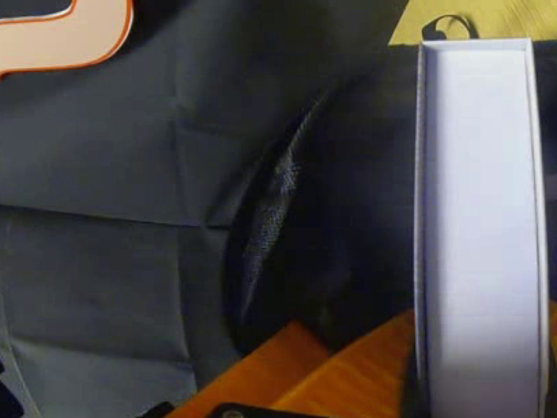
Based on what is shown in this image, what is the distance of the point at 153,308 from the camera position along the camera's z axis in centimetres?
68.9

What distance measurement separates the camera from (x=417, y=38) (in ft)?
1.712

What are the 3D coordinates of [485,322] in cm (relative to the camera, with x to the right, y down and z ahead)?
(4.8, 3.4, 9.7)

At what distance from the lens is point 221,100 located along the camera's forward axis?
2.115 feet

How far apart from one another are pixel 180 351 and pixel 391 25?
70.8 centimetres

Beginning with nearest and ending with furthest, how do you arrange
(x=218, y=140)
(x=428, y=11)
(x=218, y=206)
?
(x=428, y=11) → (x=218, y=140) → (x=218, y=206)

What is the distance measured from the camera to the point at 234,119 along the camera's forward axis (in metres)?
0.684

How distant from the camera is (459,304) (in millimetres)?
101

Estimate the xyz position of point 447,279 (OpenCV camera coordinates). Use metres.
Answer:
(0.040, 0.021, 0.103)

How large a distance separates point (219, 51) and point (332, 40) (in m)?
0.171

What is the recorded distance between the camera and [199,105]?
64.5 centimetres

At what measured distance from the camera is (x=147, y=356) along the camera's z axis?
72.9 cm

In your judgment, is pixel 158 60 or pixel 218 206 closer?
pixel 158 60

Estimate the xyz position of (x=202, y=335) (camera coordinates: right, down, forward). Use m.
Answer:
(-0.145, 0.239, 0.703)

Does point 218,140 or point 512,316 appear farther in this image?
point 218,140

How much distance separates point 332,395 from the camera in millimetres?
96

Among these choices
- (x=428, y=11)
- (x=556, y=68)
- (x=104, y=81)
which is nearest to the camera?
(x=556, y=68)

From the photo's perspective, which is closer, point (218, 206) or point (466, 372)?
point (466, 372)

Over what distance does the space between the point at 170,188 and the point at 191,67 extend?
28.7cm

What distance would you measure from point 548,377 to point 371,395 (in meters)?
0.043

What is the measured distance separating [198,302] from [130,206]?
0.246 m

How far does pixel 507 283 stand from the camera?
0.314ft
